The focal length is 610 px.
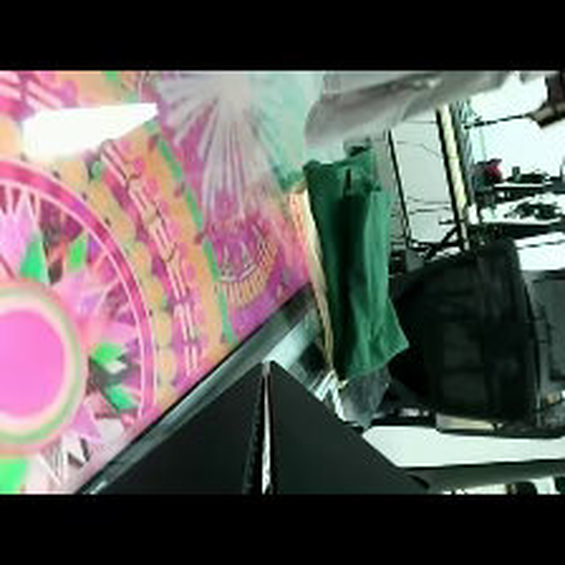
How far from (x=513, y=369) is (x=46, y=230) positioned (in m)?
1.36

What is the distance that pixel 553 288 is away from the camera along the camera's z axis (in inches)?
60.34

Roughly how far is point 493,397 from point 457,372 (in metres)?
0.11

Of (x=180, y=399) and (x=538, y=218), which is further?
(x=538, y=218)

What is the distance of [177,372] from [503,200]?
8.704 ft

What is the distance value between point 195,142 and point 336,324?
1.216 ft

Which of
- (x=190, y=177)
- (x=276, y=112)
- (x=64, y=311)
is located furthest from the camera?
(x=276, y=112)

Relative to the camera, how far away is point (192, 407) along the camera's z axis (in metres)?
0.63

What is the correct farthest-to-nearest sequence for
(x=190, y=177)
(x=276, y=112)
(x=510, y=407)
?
1. (x=510, y=407)
2. (x=276, y=112)
3. (x=190, y=177)

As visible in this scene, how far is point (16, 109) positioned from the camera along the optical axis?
46.5cm

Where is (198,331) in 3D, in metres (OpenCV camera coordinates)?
(-0.071, 0.043, 0.653)

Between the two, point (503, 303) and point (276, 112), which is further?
point (503, 303)

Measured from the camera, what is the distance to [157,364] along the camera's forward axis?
0.58m

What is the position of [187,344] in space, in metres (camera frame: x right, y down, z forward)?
(-0.079, 0.055, 0.634)

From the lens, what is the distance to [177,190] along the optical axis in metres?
0.65

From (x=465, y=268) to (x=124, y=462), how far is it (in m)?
1.30

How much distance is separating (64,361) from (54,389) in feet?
0.08

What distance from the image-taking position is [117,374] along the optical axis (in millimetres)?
531

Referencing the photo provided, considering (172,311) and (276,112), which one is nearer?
(172,311)

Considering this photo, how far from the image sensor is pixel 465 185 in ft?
8.11

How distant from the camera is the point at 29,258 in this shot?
460 millimetres

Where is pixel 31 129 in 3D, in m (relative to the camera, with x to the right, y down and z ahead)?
(-0.183, -0.128, 0.476)

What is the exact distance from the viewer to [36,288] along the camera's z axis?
0.46 metres
